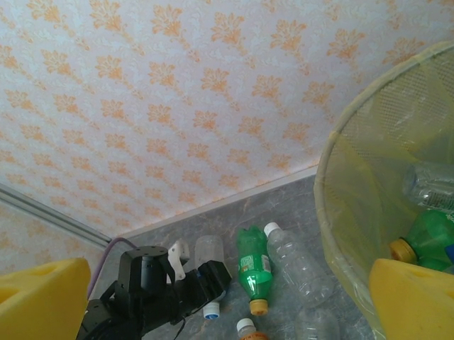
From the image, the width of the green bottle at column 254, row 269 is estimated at 5.7 centimeters.
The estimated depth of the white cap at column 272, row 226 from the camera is 54.8 centimeters.
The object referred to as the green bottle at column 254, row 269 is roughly 15.5 centimeters long.
